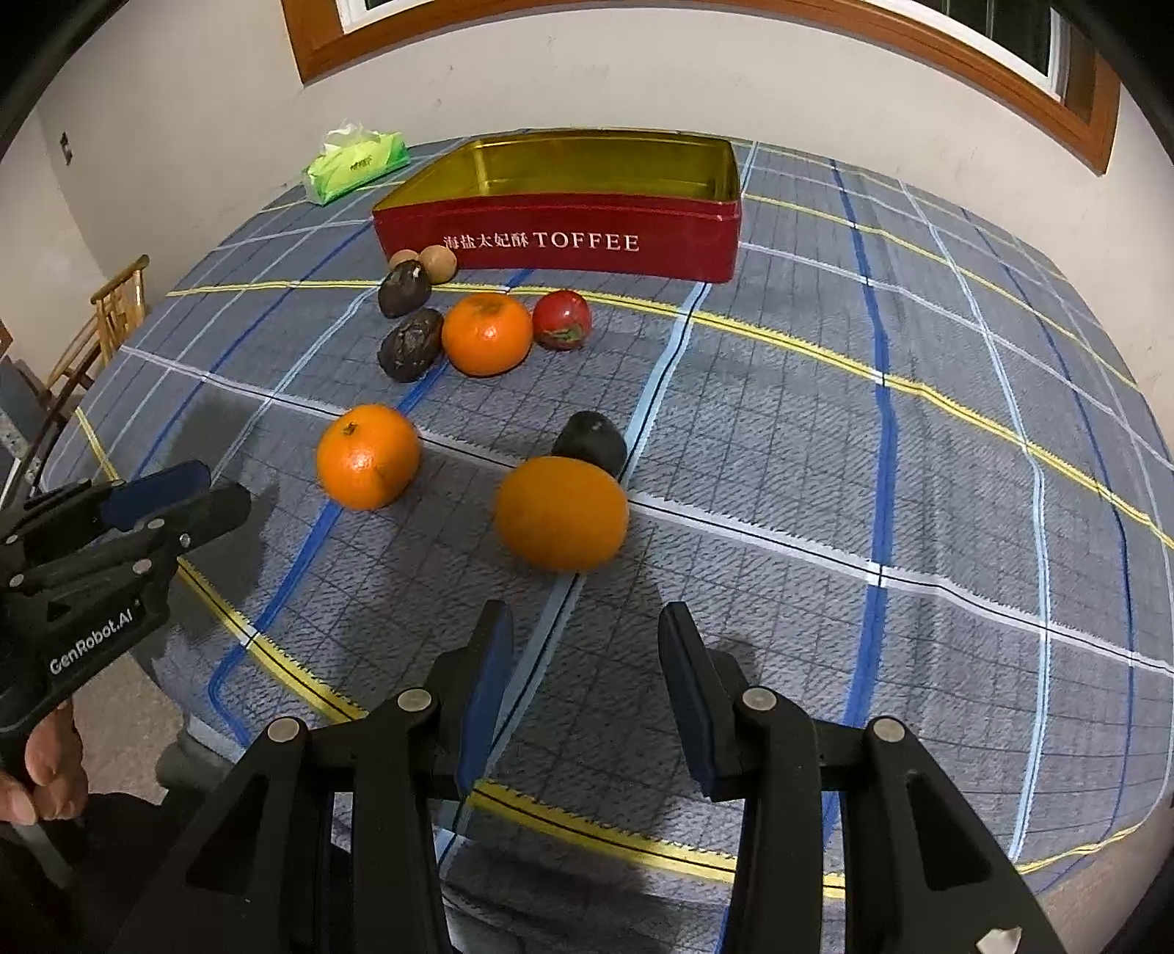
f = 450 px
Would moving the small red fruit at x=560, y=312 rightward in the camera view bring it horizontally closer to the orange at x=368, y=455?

no

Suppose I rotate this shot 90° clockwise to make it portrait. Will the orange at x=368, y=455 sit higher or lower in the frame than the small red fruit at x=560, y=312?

higher

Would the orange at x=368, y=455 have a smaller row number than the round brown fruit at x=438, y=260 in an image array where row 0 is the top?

no

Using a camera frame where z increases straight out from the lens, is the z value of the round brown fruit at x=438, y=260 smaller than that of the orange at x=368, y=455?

no

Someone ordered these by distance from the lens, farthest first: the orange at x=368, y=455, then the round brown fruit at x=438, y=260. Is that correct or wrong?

wrong

